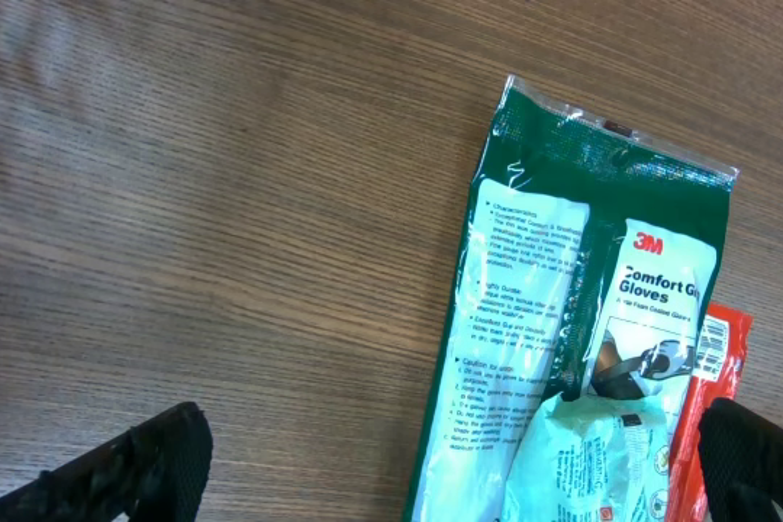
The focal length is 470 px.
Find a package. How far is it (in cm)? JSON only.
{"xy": [592, 196], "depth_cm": 21.3}
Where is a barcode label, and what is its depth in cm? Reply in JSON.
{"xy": [714, 332], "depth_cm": 23.8}
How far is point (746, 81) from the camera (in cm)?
25.0
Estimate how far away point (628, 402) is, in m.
0.213
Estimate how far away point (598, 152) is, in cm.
21.7
